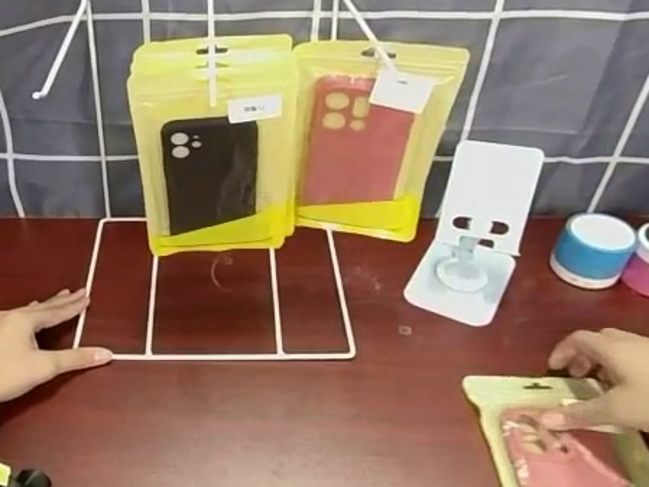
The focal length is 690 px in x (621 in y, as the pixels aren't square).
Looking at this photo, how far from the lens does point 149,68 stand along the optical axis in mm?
477

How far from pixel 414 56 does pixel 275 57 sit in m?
0.098

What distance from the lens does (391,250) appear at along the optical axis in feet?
2.495

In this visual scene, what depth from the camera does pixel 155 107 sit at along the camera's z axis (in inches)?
18.88

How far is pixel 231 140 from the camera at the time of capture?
51.5 cm

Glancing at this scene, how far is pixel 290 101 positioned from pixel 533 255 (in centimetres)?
37.2

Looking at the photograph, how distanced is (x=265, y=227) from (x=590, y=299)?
33.3 cm

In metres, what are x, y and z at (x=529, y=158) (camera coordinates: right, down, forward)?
(0.174, -0.084, 0.647)

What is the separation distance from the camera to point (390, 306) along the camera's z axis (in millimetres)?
701

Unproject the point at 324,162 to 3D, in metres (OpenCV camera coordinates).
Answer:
(0.000, -0.075, 0.586)

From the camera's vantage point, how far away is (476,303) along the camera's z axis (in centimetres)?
71.0

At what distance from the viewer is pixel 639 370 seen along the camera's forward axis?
0.542 m

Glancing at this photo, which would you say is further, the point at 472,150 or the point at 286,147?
the point at 472,150

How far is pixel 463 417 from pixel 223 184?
28.6 cm

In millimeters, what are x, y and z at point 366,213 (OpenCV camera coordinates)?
(35, -30, 624)

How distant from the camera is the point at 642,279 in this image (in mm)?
731

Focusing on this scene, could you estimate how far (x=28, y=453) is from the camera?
524 millimetres

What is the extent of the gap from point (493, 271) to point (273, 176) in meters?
0.285

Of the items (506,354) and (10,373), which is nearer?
(10,373)

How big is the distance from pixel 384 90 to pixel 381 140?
0.050 metres
